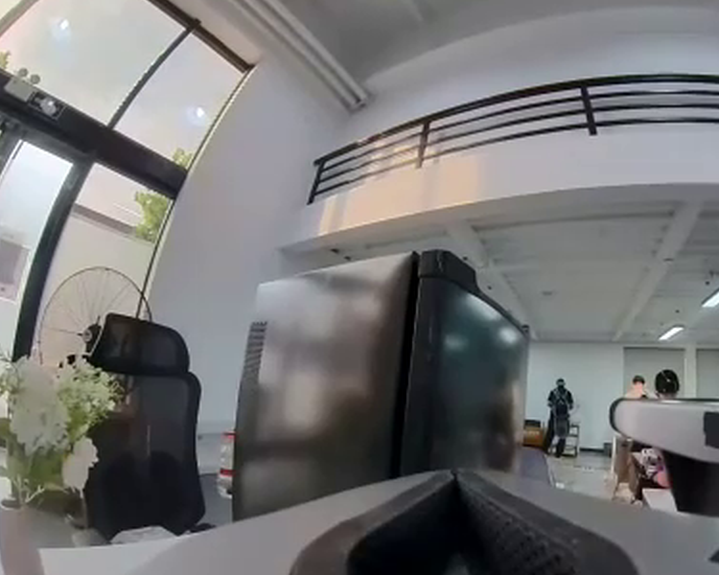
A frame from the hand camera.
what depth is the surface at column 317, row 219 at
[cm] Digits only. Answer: 314
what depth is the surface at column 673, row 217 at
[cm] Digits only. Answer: 145
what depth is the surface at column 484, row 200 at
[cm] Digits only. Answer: 190
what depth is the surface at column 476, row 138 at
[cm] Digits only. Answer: 237
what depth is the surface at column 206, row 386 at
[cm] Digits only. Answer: 273
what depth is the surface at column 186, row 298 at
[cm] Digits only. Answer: 273
